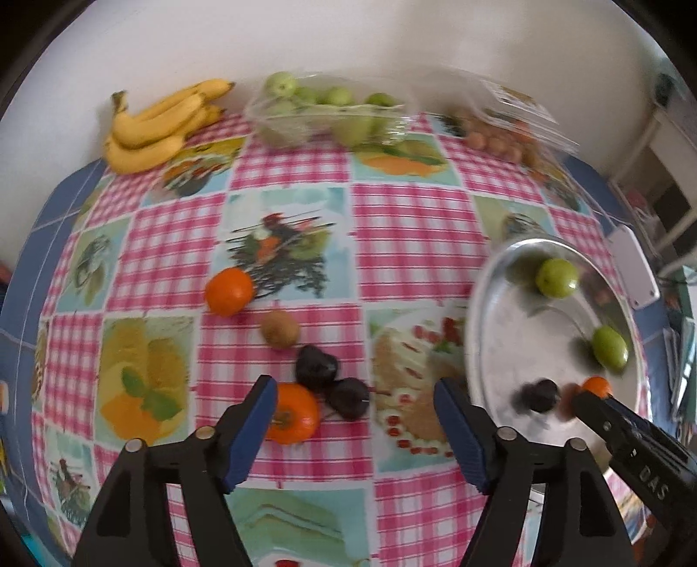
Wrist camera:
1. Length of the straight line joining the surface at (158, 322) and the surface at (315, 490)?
6.9 inches
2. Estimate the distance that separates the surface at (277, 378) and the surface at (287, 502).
3.4 inches
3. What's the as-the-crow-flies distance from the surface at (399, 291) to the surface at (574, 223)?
11.1 inches
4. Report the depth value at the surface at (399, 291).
7.9 inches
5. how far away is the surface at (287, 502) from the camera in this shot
5.4 inches
